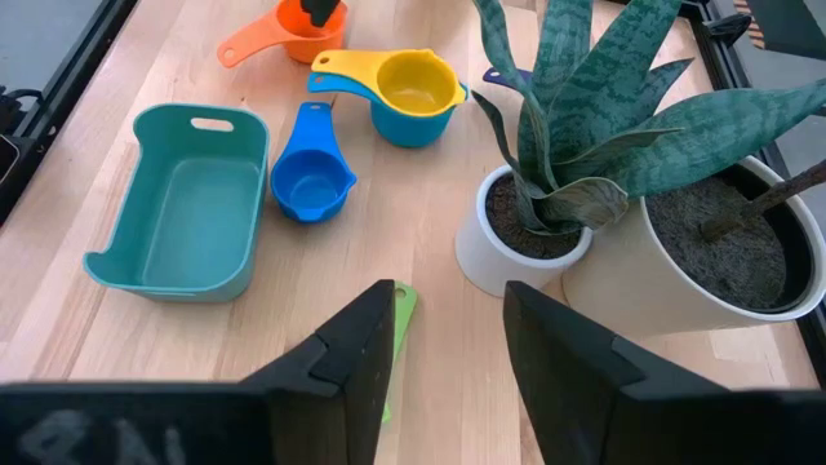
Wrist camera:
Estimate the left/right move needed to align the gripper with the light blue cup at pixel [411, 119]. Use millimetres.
Probably 10 mm to the left.

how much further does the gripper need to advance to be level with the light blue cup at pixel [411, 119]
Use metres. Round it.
Approx. 0.30 m.

